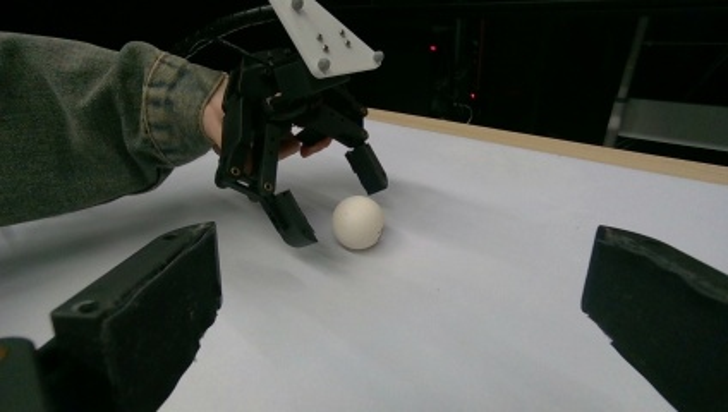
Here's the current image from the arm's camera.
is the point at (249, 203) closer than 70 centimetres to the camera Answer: yep
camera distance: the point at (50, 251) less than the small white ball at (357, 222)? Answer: nope
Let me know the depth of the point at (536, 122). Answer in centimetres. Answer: roughly 150.2 centimetres
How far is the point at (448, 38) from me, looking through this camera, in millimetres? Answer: roughly 1553 millimetres
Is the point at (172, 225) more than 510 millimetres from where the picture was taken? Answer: nope
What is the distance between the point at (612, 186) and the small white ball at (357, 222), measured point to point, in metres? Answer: roughly 0.242 metres
